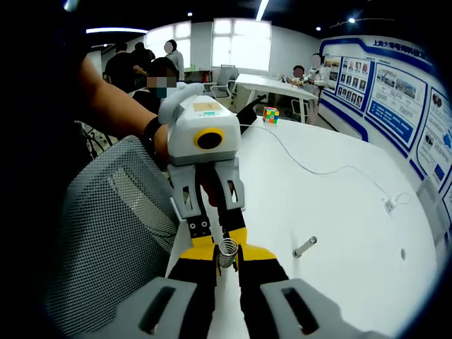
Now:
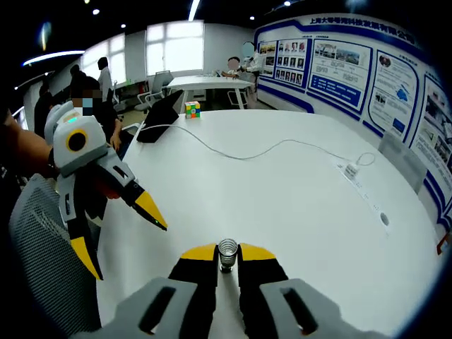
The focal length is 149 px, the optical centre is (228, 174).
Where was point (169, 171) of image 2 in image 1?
[257, 169]
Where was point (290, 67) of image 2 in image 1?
[352, 87]
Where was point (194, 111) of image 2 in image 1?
[273, 117]
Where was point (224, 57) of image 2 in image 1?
[290, 63]
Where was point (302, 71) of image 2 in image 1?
[363, 94]
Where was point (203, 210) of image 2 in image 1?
[285, 208]
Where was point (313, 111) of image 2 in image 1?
[367, 138]
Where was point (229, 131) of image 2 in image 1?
[303, 144]
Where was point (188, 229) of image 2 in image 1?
[274, 221]
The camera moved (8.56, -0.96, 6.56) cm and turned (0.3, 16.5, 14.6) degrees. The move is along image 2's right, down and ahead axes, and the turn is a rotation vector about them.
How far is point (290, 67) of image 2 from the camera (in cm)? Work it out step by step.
In image 1: (352, 87)
Lens distortion: too large to triangulate
Estimated depth ≈ 228.1 cm
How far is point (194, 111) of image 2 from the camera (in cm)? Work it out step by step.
In image 1: (273, 117)
Lens distortion: too large to triangulate
Estimated depth ≈ 53.3 cm
